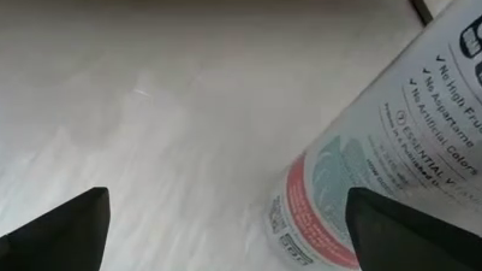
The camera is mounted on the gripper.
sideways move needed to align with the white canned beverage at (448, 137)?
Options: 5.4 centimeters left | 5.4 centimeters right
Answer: 5.4 centimeters right
